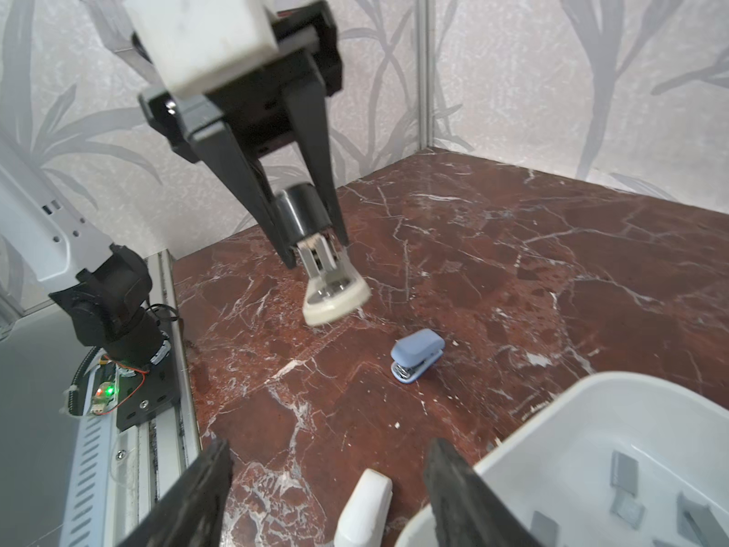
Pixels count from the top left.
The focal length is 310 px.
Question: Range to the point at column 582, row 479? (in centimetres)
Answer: 25.9 centimetres

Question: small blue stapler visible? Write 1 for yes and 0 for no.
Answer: 1

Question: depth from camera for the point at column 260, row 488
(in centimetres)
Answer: 26.8 centimetres

